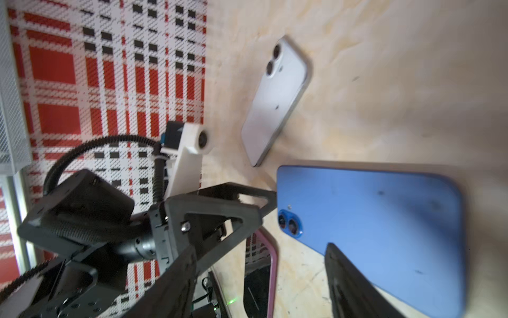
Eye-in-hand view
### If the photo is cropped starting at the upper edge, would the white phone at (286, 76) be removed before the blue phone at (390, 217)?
yes

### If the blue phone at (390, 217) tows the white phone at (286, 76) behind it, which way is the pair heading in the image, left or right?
right

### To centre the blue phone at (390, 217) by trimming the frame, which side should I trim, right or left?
left

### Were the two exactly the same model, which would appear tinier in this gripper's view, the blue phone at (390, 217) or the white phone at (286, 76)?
the white phone

